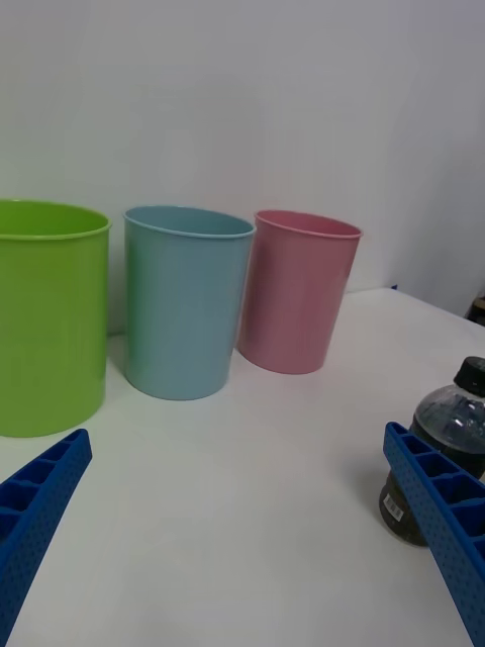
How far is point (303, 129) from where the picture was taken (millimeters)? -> 658 millimeters
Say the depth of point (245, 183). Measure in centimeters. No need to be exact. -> 64 centimeters
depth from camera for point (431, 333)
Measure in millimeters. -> 788 millimeters
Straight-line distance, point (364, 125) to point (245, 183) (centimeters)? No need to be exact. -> 28 centimeters
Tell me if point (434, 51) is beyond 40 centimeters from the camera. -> yes
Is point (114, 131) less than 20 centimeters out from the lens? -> no
